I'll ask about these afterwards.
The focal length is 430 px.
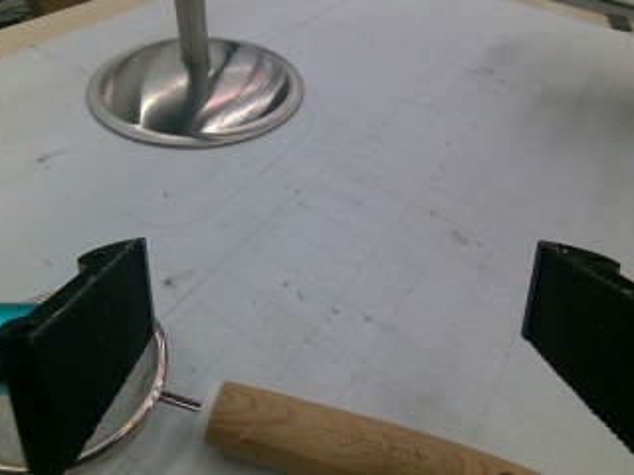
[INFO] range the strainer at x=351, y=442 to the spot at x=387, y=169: 17 centimeters.
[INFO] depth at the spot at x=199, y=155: 25 centimeters.
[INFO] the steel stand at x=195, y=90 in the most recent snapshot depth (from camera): 29 centimeters.
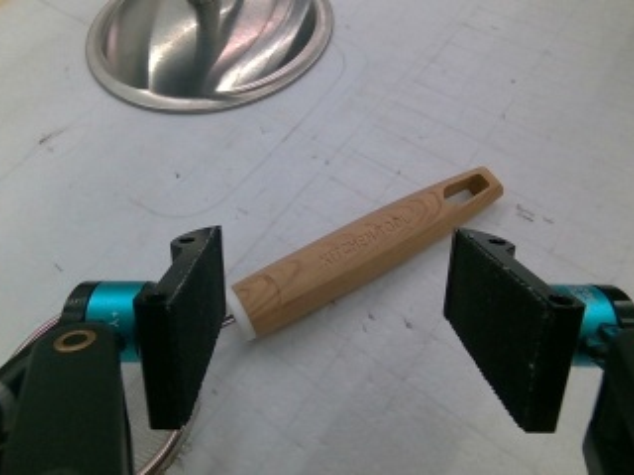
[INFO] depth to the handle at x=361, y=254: 16 centimeters.
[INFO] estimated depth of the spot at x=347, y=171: 20 centimeters.
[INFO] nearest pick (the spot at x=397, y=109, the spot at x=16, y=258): The spot at x=16, y=258.
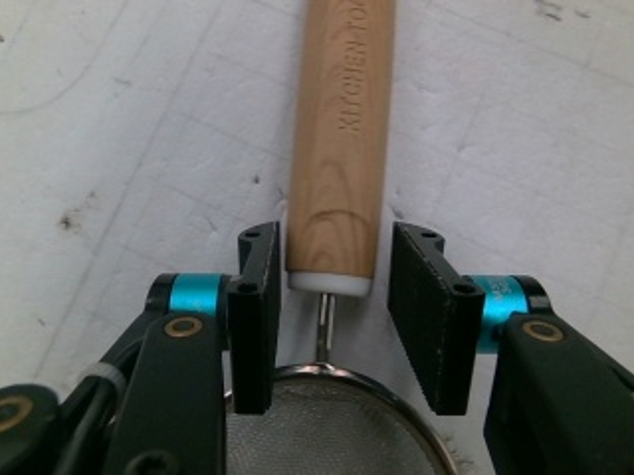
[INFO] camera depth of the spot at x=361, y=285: 8 centimeters.
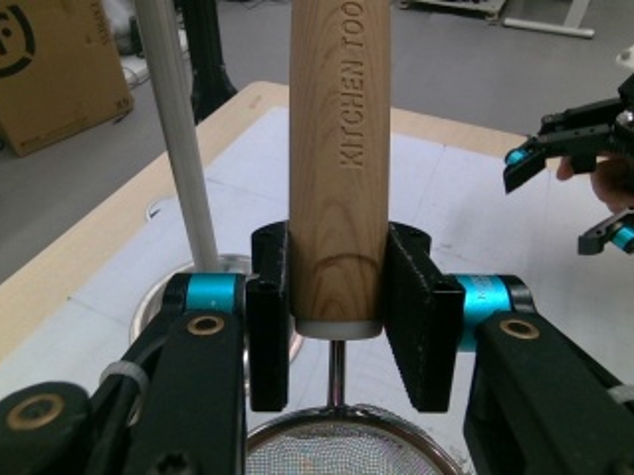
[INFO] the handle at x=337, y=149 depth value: 10 centimeters.
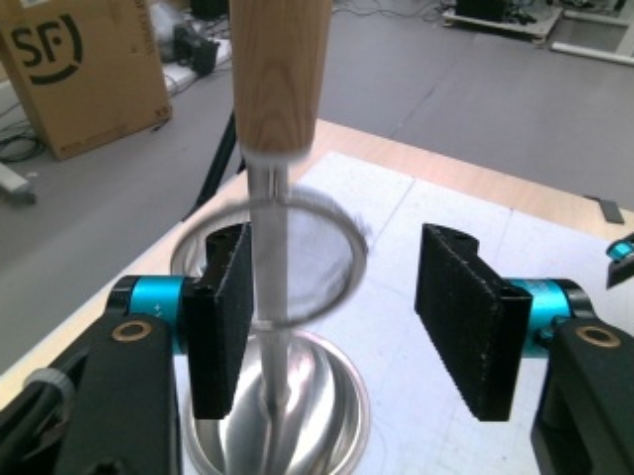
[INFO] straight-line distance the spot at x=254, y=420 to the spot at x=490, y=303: 30 centimeters.
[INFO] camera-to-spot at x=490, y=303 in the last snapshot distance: 8 centimeters.
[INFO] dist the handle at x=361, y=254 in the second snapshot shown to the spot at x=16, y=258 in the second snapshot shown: 15 centimeters.
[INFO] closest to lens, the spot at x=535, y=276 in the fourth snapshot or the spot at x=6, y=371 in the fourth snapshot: The spot at x=6, y=371 in the fourth snapshot.
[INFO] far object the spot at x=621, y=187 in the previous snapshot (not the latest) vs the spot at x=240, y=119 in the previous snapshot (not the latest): The spot at x=240, y=119 in the previous snapshot (not the latest).
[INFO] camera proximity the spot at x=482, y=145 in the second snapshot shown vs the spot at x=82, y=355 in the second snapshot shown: The spot at x=82, y=355 in the second snapshot shown.
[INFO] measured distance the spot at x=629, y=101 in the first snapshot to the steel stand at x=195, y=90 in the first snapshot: 34 centimeters.
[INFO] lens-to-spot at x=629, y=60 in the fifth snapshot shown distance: 262 centimeters.
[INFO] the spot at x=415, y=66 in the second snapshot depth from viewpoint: 24 centimeters.
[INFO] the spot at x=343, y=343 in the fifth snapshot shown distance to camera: 39 centimeters.
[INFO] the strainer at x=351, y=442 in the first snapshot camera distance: 13 centimeters.
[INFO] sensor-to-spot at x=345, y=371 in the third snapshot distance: 9 centimeters.
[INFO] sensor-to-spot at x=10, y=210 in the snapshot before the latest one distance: 141 centimeters.
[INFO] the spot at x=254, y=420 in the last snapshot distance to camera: 33 centimeters.
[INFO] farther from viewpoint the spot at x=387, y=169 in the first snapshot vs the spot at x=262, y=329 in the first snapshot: The spot at x=387, y=169 in the first snapshot.
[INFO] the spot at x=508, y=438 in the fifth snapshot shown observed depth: 34 centimeters.
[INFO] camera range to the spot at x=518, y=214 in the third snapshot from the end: 12 centimeters.
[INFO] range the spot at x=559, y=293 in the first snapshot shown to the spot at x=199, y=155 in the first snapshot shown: 21 centimeters.
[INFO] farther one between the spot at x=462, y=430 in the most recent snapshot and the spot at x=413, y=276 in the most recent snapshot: The spot at x=413, y=276 in the most recent snapshot.
